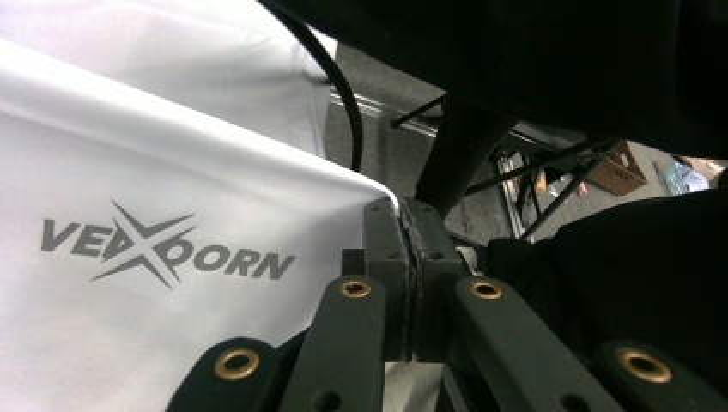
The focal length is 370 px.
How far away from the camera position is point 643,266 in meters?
0.241

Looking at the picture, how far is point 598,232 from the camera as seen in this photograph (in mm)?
275

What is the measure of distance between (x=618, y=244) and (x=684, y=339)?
68mm

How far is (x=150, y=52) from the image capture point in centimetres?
23.5

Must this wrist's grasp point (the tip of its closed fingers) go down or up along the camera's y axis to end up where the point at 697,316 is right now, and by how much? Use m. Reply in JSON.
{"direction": "down", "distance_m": 0.055}

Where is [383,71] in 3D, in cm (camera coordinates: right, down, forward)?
(8.2, -56.4, 155.3)

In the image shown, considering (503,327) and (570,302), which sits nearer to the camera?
(503,327)

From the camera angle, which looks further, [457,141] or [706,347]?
[457,141]

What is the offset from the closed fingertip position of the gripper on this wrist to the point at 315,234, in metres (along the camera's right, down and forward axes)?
(-0.030, 0.004, 0.043)

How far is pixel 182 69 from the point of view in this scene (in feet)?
0.782

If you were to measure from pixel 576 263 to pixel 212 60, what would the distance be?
0.295 meters

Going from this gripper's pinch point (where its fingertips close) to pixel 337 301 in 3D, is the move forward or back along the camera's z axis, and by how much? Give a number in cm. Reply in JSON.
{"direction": "back", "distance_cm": 4.4}

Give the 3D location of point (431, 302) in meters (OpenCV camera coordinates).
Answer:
(0.015, 0.021, 0.083)

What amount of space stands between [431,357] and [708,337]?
0.215 metres

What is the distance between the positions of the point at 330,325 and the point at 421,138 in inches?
54.32

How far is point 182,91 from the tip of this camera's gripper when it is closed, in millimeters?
184

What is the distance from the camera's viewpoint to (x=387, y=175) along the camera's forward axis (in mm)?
1229

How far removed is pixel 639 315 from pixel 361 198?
20.2 cm

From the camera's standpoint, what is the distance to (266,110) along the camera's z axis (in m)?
0.246

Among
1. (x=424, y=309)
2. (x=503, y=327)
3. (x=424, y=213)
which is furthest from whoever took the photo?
(x=424, y=213)

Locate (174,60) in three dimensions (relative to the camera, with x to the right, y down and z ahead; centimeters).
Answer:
(-12.3, -9.4, 24.0)

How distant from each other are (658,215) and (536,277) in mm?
89

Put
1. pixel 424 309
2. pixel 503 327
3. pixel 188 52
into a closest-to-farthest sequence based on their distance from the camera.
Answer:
pixel 503 327, pixel 424 309, pixel 188 52

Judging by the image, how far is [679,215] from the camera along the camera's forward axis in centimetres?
23.7

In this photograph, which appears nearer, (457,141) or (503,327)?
(503,327)

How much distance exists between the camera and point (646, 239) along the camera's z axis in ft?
0.806

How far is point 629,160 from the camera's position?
1691 millimetres
